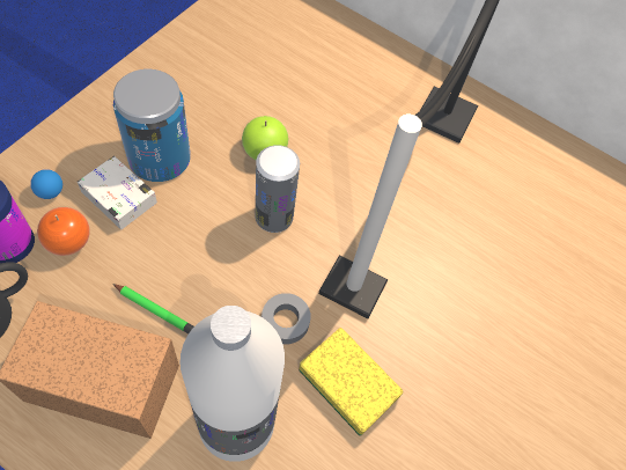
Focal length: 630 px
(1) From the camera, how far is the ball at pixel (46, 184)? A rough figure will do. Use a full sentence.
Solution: Looking through the camera, the ball at pixel (46, 184) is about 83 cm away.
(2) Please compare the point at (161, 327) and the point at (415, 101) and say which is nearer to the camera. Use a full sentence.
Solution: In the depth comparison of the point at (161, 327) and the point at (415, 101), the closer one is the point at (161, 327).
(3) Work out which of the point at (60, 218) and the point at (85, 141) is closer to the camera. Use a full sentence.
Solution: Measured from the camera, the closer of the point at (60, 218) and the point at (85, 141) is the point at (60, 218).
